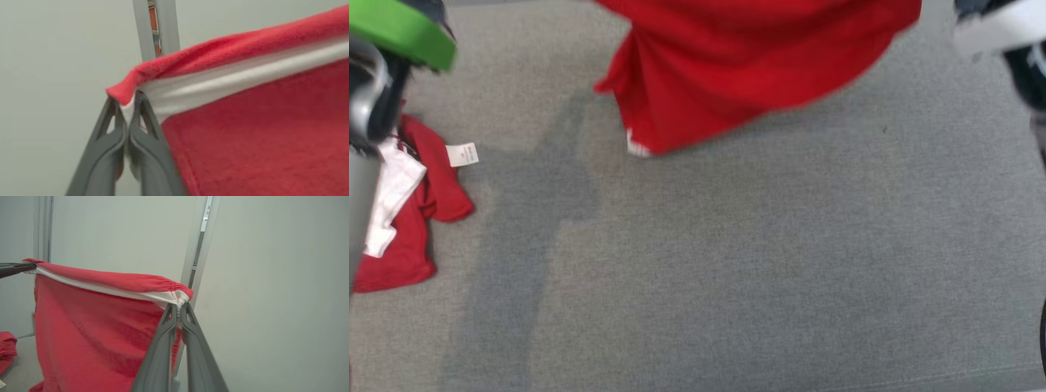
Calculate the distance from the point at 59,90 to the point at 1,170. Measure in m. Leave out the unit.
0.190
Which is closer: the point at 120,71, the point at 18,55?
point at 18,55
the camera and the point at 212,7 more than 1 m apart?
no
